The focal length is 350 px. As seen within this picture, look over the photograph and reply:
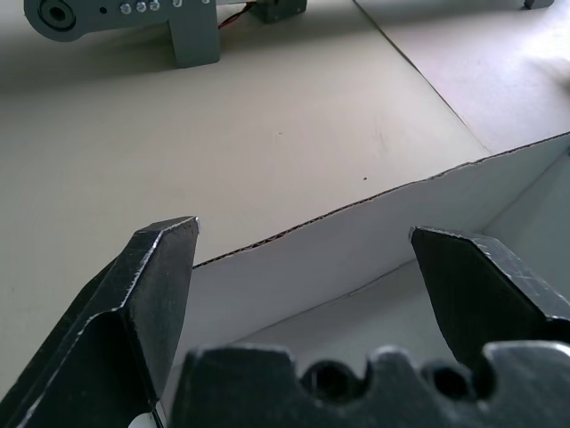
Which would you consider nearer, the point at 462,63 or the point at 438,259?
the point at 438,259

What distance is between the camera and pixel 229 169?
25.8 cm

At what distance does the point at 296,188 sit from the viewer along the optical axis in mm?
250

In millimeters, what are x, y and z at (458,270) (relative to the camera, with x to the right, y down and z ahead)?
(40, 13, 78)

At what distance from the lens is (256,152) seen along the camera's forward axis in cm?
27.1

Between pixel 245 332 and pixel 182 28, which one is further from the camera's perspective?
pixel 182 28

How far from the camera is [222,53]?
13.72 inches

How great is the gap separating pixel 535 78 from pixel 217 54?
316mm

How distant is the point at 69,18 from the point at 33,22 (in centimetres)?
2.2

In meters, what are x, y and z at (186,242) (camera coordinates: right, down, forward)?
(-0.024, 0.008, 0.091)

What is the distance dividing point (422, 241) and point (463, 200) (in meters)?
0.09

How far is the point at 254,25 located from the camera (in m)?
0.39

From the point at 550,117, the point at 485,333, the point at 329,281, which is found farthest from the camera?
the point at 550,117

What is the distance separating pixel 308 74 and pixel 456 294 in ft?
1.00

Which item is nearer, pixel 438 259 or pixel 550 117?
pixel 438 259

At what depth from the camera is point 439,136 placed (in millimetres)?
292

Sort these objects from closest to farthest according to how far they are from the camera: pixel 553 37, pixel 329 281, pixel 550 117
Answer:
1. pixel 329 281
2. pixel 550 117
3. pixel 553 37

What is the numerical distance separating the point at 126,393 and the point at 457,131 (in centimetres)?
31.2

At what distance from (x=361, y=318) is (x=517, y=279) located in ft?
0.45

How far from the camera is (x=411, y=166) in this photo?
269 mm

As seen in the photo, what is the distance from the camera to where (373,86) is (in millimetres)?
336

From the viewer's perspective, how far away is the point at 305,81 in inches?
13.16

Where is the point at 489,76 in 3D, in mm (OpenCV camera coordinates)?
(212, -138, 353)
